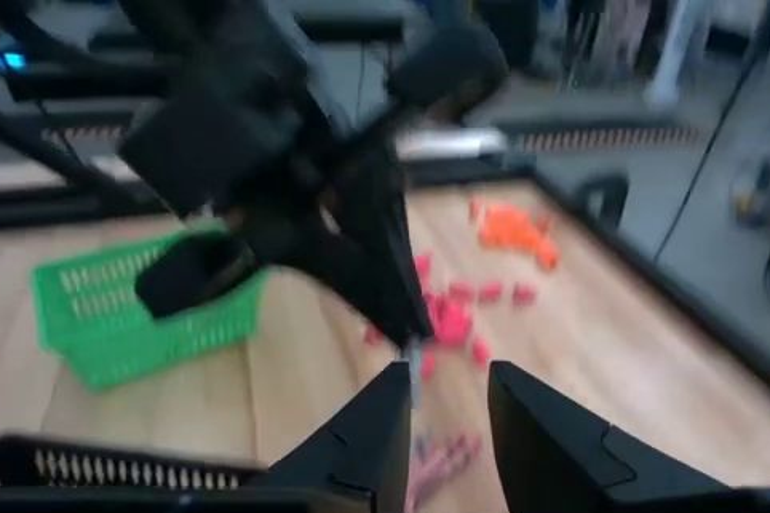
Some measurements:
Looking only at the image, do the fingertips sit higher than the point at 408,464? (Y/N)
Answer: Y.
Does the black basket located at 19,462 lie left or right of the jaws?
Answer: left
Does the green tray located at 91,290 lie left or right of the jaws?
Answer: left
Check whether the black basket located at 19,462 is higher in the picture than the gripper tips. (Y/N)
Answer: N.
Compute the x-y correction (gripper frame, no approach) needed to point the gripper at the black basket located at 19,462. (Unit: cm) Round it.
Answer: left 22 and down 13
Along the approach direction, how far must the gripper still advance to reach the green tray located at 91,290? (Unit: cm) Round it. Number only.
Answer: 30
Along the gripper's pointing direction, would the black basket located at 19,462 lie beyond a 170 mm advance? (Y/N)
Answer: N.
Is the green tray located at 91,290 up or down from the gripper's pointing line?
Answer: down
